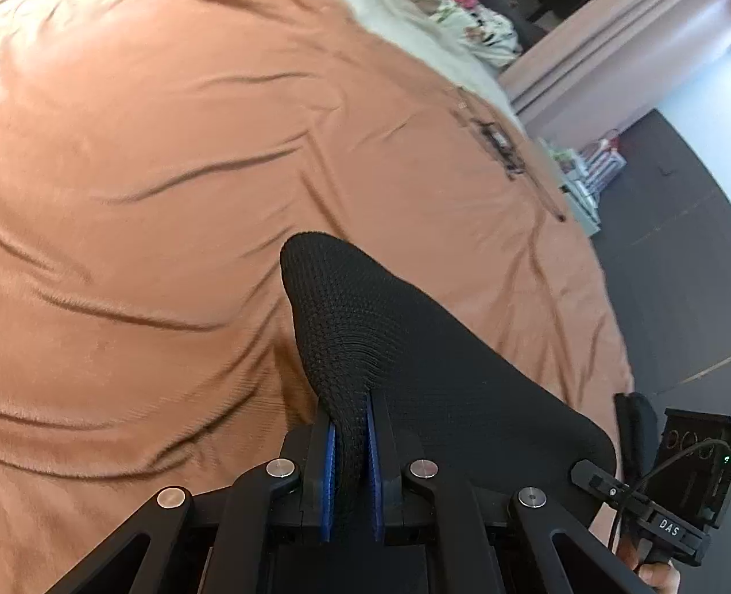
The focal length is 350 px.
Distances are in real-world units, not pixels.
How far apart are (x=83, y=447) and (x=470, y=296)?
33.3cm

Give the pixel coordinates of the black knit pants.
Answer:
(402, 363)

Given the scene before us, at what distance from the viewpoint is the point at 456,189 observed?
1.359ft

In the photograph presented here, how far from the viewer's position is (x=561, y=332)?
45.0 centimetres

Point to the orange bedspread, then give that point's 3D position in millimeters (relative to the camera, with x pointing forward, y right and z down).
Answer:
(86, 167), at (162, -176, -85)

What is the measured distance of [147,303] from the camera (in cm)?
16.2

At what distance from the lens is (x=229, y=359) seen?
7.06 inches

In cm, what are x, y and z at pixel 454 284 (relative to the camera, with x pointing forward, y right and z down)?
(33.3, 8.6, -1.2)

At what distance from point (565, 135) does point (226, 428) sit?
1.84 meters

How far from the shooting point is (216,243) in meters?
0.20

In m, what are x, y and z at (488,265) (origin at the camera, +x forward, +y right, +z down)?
(0.390, 0.143, -0.037)

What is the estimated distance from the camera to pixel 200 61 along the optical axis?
0.838 feet

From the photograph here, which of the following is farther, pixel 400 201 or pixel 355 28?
pixel 355 28

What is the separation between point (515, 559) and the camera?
0.167ft

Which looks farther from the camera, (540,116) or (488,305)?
(540,116)

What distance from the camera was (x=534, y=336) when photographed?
0.40 metres

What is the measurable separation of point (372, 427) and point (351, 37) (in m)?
0.58

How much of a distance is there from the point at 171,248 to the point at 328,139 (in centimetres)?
19.3

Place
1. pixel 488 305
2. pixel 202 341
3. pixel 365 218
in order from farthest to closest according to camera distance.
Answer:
pixel 488 305
pixel 365 218
pixel 202 341
